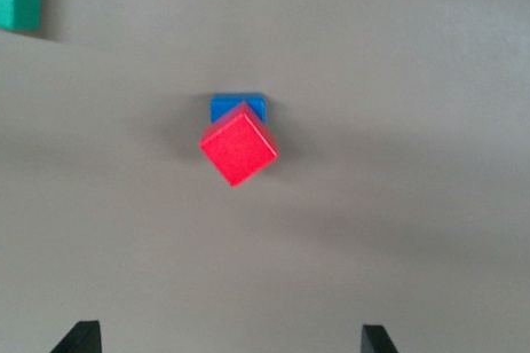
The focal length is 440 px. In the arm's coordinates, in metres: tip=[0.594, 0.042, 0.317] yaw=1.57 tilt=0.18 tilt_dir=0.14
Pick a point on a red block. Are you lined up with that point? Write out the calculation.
Red block: at (237, 142)
Spot straight below the gripper: (242, 168)
Gap right in the image ~ -0.003 m
Gap up in the image ~ 0.023 m
Image right, in the arm's axes = (cos(yaw), sin(yaw)) = (cos(1.57), sin(1.57)) = (0.001, 1.000)
Image up, in the arm's axes = (-sin(yaw), cos(yaw)) = (-1.000, 0.001)
Move = gap right * image right + gap up * image up = -0.003 * (0.001, 1.000) + 0.023 * (-1.000, 0.001) = (-0.023, -0.003) m
Goal = tip + move = (0.594, 0.042) + (-0.023, -0.003) = (0.571, 0.039) m
Length of the move = sqrt((-0.023)**2 + (-0.003)**2) = 0.023 m
Lined up (within 0.02 m)? 0.023 >= 0.02, so no
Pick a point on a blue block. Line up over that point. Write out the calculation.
Blue block: at (222, 103)
Spot straight below the gripper: (242, 168)
Gap right in the image ~ -0.017 m
Gap up in the image ~ 0.048 m
Image right, in the arm's axes = (cos(yaw), sin(yaw)) = (cos(1.57), sin(1.57)) = (0.001, 1.000)
Image up, in the arm's axes = (-sin(yaw), cos(yaw)) = (-1.000, 0.001)
Move = gap right * image right + gap up * image up = -0.017 * (0.001, 1.000) + 0.048 * (-1.000, 0.001) = (-0.048, -0.017) m
Goal = tip + move = (0.594, 0.042) + (-0.048, -0.017) = (0.546, 0.025) m
Length of the move = sqrt((-0.048)**2 + (-0.017)**2) = 0.051 m
Lined up to begin with (within 0.02 m)? 0.051 >= 0.02, so no
